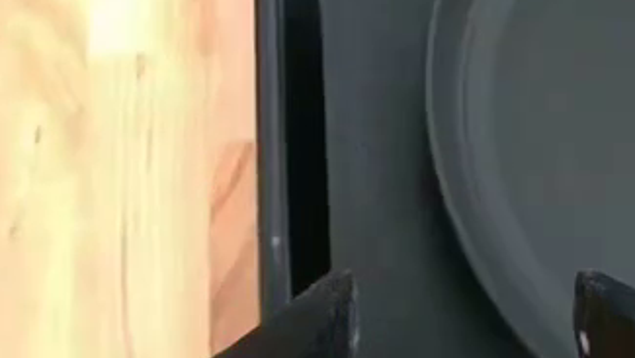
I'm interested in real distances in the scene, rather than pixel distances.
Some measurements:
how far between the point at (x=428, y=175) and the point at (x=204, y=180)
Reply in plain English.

They're about 8.3 cm apart.

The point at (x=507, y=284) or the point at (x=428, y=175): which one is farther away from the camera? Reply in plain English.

The point at (x=428, y=175) is deeper.

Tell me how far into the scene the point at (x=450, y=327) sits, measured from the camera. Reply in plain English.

The camera is 22.1 cm from the point at (x=450, y=327).

